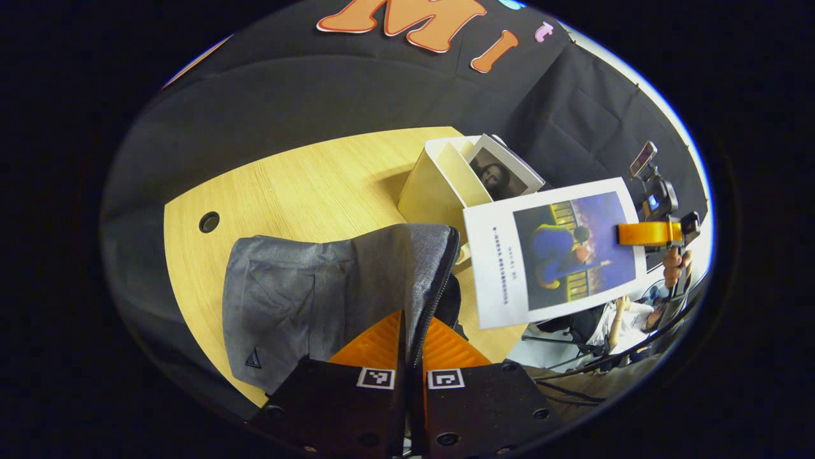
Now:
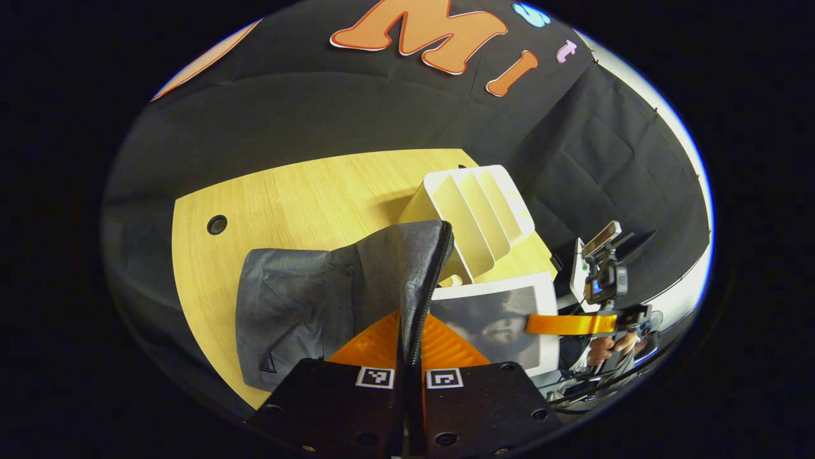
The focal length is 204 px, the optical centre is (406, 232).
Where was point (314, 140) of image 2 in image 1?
[303, 125]
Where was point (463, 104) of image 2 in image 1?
[449, 80]
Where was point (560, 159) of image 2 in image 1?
[551, 131]
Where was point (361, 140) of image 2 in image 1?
[351, 122]
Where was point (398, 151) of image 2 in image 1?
[389, 131]
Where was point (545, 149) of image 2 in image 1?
[535, 122]
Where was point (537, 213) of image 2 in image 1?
hidden
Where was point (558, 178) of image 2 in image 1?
[550, 150]
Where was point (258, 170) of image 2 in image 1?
[247, 162]
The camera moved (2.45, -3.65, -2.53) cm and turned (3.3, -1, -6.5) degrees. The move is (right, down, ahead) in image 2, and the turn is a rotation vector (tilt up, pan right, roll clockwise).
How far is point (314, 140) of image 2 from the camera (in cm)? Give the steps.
Match in image 1: (303, 125)
Lens distortion: too large to triangulate
Depth by eye ~ 44.9 cm
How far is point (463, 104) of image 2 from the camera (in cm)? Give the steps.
Match in image 1: (449, 80)
Lens distortion: too large to triangulate
Depth by eye ~ 55.6 cm
